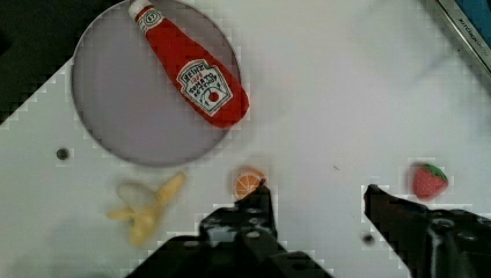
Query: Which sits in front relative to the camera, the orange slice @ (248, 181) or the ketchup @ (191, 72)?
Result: ketchup
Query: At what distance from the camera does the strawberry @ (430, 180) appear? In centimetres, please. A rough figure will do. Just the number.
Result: 54
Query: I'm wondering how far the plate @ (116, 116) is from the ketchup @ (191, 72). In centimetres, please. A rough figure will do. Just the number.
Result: 15
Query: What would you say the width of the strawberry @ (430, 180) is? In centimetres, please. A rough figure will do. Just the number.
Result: 5
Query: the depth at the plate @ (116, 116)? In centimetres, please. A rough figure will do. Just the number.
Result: 53
